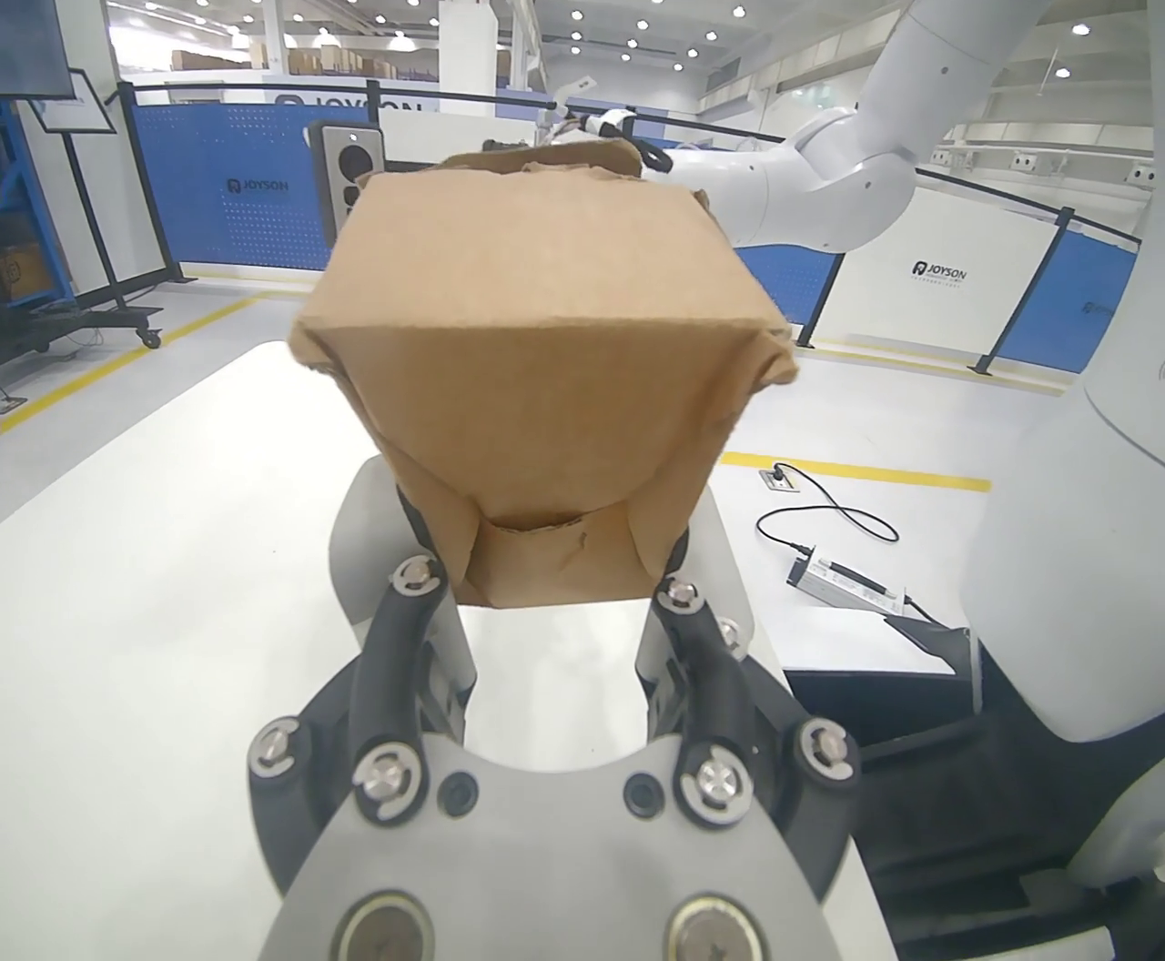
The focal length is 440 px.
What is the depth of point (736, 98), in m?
4.81
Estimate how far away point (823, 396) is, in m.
2.34
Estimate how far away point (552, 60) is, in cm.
494.0
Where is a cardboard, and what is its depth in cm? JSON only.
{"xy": [552, 348], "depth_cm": 5.9}
